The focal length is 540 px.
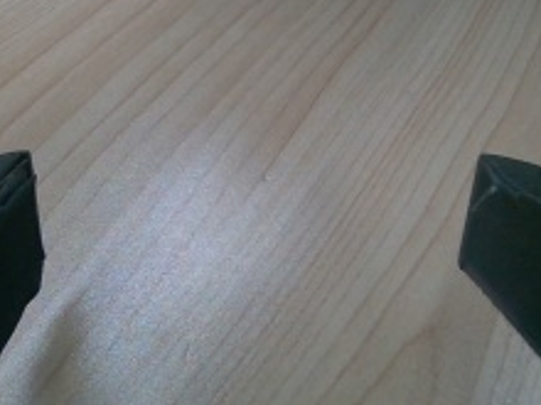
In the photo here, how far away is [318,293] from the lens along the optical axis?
130 mm

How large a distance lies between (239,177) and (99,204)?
1.46 inches

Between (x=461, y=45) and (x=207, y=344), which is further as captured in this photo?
(x=461, y=45)

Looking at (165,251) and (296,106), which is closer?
(165,251)

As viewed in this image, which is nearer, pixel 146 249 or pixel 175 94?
pixel 146 249

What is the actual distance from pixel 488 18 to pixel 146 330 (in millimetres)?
156

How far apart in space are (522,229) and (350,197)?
5.8 cm

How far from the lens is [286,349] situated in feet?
0.400

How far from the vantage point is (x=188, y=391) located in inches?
4.48

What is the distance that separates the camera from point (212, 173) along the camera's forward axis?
14.2 centimetres

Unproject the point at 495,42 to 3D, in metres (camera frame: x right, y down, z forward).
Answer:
(0.075, -0.054, 0.184)

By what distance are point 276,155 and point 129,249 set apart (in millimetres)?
48

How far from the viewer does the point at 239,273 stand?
0.129m

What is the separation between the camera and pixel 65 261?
12.3 centimetres

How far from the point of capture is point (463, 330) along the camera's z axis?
0.431 ft

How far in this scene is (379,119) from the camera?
0.525 feet

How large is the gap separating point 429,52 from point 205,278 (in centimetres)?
10.7

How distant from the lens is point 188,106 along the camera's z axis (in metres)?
0.151

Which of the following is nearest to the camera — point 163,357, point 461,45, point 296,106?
point 163,357

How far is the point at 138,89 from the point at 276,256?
0.064 m

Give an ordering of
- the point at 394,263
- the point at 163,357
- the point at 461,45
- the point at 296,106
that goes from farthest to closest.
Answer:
the point at 461,45
the point at 296,106
the point at 394,263
the point at 163,357

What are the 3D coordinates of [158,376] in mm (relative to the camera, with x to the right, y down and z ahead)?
(-24, 38, 114)

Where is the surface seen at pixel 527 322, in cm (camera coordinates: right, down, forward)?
(4.2, 2.0, 9.2)
